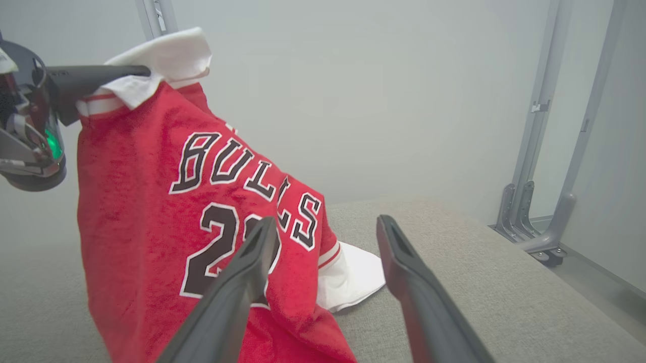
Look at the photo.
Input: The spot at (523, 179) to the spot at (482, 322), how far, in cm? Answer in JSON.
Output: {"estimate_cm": 80.3}
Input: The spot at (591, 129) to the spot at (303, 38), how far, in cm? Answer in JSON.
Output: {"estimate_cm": 77.9}
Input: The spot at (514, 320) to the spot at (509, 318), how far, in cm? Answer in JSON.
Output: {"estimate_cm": 0.4}
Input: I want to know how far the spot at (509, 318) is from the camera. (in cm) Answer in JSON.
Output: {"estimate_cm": 23.9}
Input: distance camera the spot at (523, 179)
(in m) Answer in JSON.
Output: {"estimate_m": 0.818}
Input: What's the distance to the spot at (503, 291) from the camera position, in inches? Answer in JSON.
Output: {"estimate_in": 10.6}
